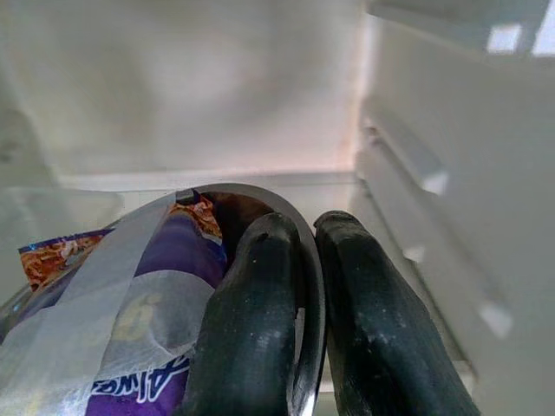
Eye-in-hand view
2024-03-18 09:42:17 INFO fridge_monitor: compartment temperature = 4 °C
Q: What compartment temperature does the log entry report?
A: 4 °C
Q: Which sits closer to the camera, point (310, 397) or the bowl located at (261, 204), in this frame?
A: Point (310, 397)
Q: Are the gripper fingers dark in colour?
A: Yes, they are.
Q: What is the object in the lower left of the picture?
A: It is a shiny purple packet with white lettering.
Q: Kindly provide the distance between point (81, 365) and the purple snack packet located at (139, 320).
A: About 0.015 m
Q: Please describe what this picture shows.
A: Two dark gripper fingers hold the rim of a metal bowl containing a purple snack packet, inside what appears to be a white refrigerator compartment.
